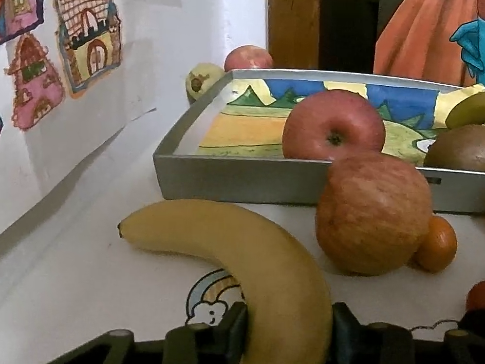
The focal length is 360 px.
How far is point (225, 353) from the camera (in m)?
0.101
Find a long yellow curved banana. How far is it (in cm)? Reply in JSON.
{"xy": [266, 276], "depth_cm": 15.4}
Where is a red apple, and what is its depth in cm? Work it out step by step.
Pixel: (334, 127)
Opposite edges: (282, 133), (380, 117)
Span in pixels = √((380 − 282)² + (133 − 117)²) = 99 px
Physical span ≈ 6.6 cm
Depth = focal length × physical span / span in pixels = 360 × 6.6 / 99 = 24.0 cm
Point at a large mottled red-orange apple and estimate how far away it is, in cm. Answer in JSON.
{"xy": [373, 215], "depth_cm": 16.1}
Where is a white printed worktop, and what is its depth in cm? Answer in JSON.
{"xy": [42, 300], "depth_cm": 17.0}
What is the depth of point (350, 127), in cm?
22.3
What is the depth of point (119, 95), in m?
0.273
